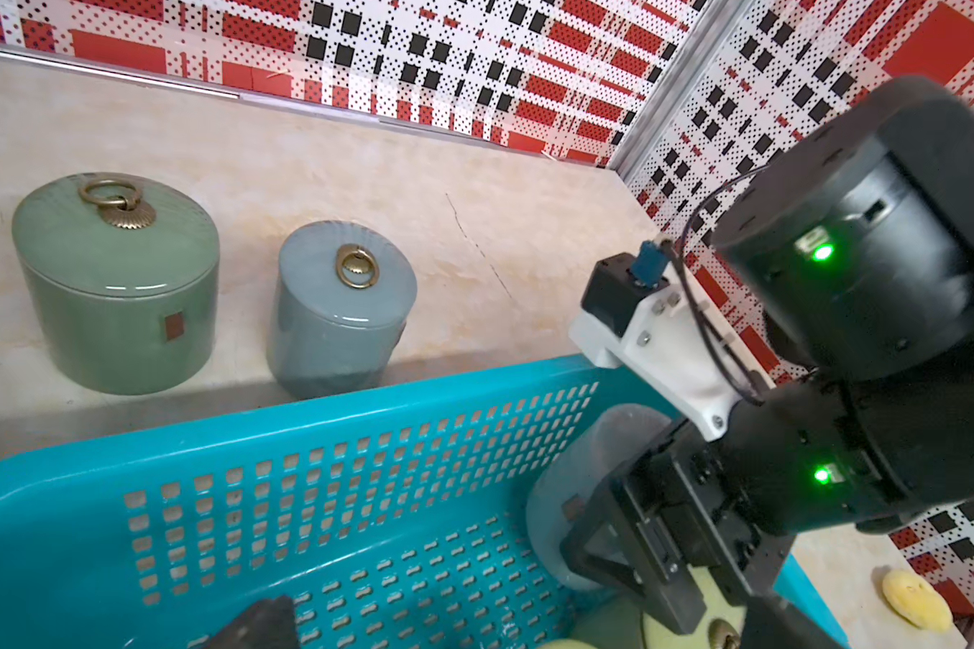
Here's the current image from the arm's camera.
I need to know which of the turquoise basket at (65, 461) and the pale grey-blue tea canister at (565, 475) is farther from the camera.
the pale grey-blue tea canister
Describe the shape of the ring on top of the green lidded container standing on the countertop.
It is a round loop.
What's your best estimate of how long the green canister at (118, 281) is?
11.2 cm
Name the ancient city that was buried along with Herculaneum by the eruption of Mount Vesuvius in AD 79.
Pompeii
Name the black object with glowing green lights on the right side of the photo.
A robot arm with a gripper
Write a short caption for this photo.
A black robotic gripper reaches into a turquoise plastic basket beside two lidded canisters on a counter.
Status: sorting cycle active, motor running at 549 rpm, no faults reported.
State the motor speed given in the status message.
549 rpm
